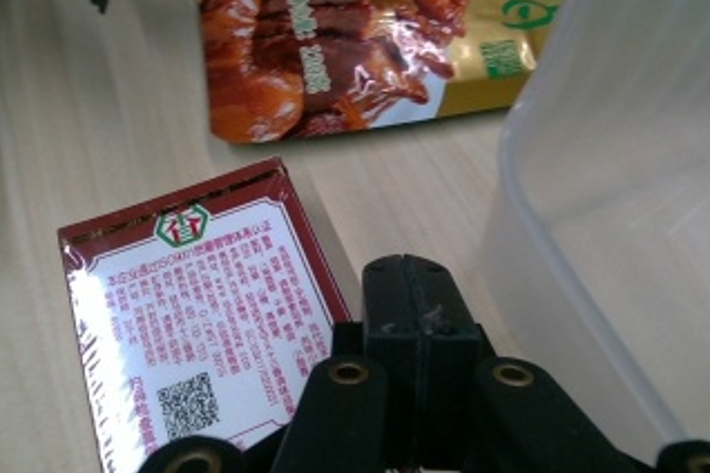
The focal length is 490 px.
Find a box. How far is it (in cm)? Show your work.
Location: (181, 349)
Edges: (83, 365), (331, 282)
Apparent size = √((331 - 83)² + (365 - 282)²) = 262 px
Physical size ≈ 5.8 cm
Distance from the camera = focal length · physical size / apparent size = 490 · 5.8 / 262 = 10.8 cm
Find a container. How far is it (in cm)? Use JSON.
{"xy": [684, 201], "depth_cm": 15.1}
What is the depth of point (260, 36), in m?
0.169
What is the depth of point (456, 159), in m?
0.157
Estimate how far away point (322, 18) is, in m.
0.169
